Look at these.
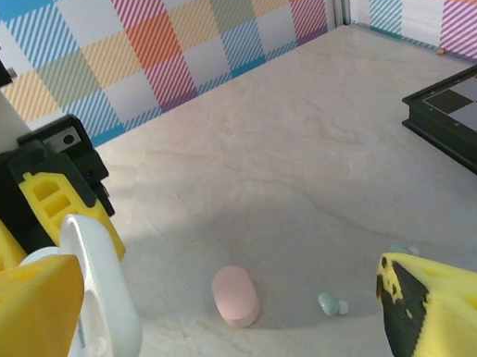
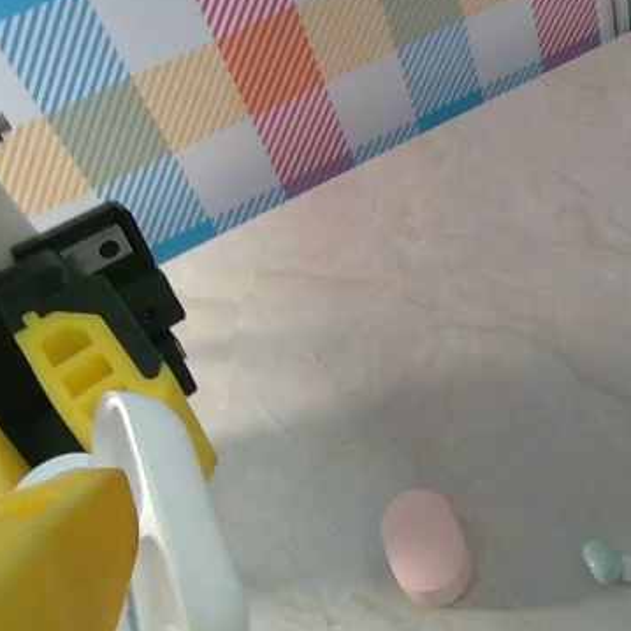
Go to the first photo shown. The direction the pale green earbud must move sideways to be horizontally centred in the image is left.
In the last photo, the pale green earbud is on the right.
